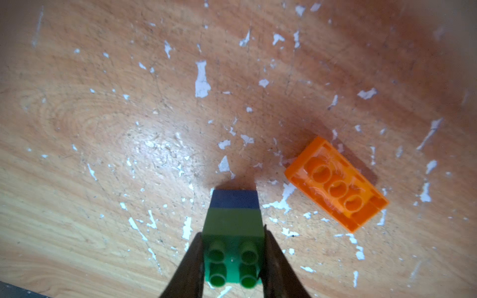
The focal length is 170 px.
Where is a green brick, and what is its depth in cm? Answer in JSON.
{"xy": [232, 232], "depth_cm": 8.3}
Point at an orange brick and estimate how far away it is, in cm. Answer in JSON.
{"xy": [322, 174], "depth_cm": 10.8}
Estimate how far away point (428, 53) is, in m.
0.10
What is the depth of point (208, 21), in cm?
9.3
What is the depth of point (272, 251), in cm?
7.6
